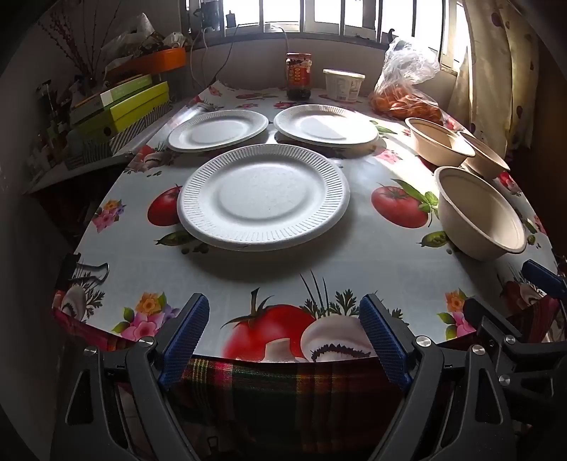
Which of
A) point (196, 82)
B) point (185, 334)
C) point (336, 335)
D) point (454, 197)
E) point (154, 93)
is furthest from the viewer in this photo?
point (196, 82)

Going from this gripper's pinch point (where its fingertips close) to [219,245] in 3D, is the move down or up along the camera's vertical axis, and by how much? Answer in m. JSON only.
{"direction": "up", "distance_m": 0.029}

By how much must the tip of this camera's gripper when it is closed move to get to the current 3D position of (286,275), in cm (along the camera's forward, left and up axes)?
(2.9, -0.4, 0.7)

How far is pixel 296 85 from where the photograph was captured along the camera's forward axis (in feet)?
1.532

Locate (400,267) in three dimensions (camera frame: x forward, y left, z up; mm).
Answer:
(160, -98, -24)

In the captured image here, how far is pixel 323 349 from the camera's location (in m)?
0.120

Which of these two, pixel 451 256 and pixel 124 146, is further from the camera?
pixel 124 146

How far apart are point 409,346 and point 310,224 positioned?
0.425 ft

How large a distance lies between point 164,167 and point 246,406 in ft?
1.014

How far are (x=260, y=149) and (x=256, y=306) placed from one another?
8.16 inches

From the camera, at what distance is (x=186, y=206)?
196mm

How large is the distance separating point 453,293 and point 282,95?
619mm

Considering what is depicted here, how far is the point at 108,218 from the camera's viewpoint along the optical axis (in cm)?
21.0

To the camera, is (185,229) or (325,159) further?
(325,159)

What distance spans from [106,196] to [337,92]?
58.2 centimetres

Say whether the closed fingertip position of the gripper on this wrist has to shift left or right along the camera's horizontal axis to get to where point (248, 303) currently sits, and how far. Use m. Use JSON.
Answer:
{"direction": "left", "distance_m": 0.023}

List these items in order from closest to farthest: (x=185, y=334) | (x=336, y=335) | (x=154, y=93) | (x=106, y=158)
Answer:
(x=185, y=334) → (x=336, y=335) → (x=106, y=158) → (x=154, y=93)

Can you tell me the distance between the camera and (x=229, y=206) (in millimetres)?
210

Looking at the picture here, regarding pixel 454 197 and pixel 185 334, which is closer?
pixel 185 334

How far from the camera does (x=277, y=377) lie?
0.356ft

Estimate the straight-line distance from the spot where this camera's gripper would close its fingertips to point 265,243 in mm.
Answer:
46

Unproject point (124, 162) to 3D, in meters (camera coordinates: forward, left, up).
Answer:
(0.361, 0.343, 0.164)

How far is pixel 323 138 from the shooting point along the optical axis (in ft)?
1.014

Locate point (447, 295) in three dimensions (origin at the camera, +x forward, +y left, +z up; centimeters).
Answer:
(13.8, -13.8, -4.8)

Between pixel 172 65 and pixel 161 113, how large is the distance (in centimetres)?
18.5

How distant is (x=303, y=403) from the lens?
101 mm

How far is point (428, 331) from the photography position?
12.0 centimetres
